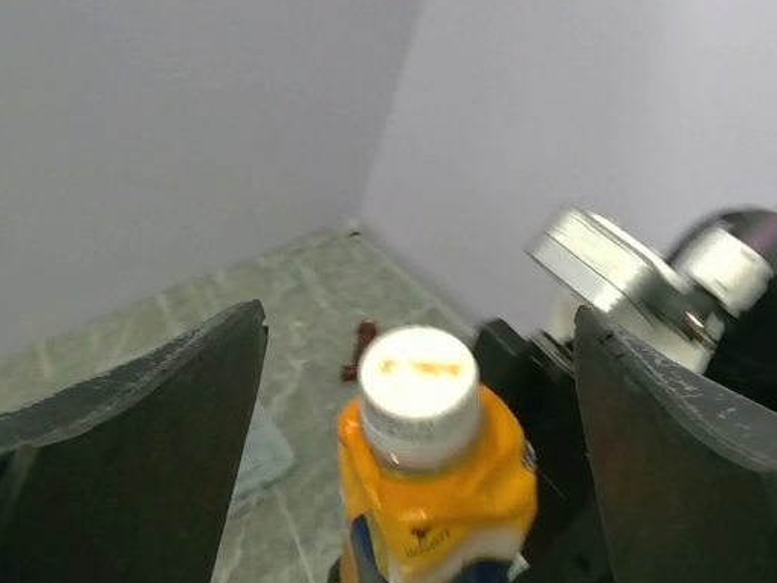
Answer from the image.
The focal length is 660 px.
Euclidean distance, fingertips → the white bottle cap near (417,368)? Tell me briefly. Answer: Right now, the white bottle cap near (417,368) is 20 mm from the gripper tips.
